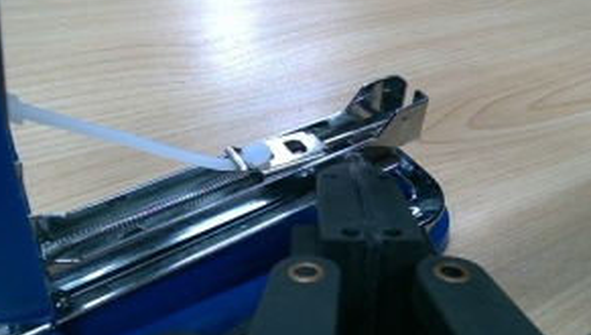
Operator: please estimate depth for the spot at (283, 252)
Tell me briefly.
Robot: Looking through the camera, the spot at (283, 252) is about 93 mm away.
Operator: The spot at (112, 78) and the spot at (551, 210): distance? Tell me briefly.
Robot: The estimated distance from the spot at (551, 210) to the spot at (112, 78) is 188 mm.
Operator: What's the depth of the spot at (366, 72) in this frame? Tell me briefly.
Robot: Along the camera's viewing axis, the spot at (366, 72) is 220 mm out.
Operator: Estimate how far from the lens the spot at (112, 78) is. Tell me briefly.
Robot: The spot at (112, 78) sits 203 mm from the camera.
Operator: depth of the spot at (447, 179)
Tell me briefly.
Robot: Measured from the camera, the spot at (447, 179) is 157 mm away.
